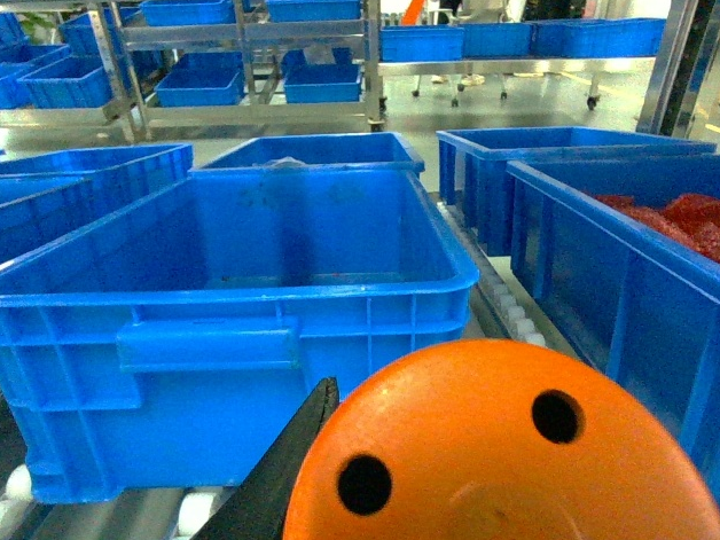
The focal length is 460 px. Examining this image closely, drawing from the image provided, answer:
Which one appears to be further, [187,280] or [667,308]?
[187,280]

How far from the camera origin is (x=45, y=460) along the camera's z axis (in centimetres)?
32.1

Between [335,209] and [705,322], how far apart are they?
0.47 meters

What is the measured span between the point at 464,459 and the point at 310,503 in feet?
0.07

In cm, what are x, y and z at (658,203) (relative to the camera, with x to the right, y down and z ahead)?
(44.4, -9.9, 67.6)

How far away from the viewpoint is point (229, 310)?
268 millimetres

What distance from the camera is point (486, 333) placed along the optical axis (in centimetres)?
59.5

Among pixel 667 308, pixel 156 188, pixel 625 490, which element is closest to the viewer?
pixel 625 490

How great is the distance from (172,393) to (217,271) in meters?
0.42

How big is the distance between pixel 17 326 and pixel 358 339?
7.98 inches

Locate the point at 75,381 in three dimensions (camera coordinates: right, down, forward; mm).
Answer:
(-178, 70, 287)

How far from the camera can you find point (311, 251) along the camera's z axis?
690 mm

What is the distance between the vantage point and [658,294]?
335 millimetres

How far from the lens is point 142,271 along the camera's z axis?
0.50 m

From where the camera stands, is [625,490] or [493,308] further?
[493,308]

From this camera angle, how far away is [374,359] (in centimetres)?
28.2

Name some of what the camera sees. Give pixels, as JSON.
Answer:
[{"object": "open crate", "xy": [234, 282]}]

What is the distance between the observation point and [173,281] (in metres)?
0.58
